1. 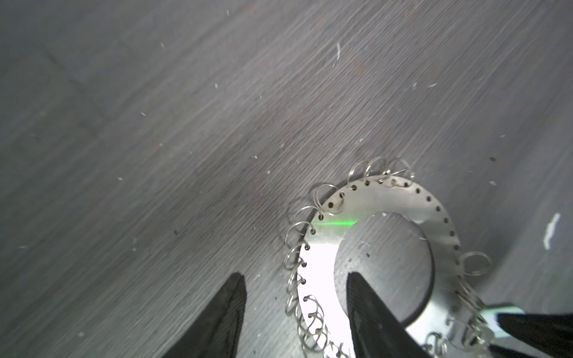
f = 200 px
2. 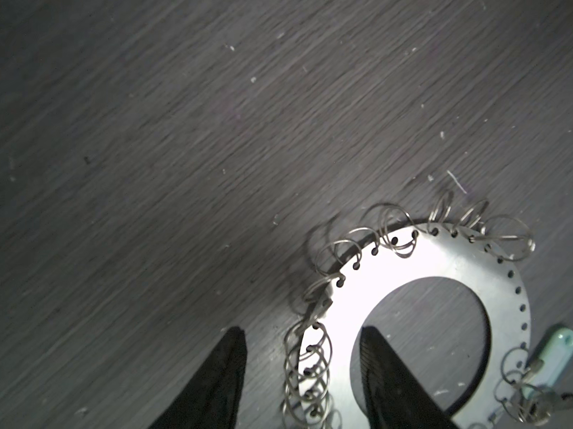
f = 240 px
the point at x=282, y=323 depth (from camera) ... 121 mm
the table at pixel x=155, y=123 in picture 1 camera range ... 141 mm
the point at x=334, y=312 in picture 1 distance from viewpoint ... 150 mm
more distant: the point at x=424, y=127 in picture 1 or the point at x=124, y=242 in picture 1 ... the point at x=424, y=127 in picture 1
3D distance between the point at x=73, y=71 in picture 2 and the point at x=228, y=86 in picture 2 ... 59 mm
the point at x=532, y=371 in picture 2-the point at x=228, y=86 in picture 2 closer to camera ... the point at x=228, y=86 in picture 2
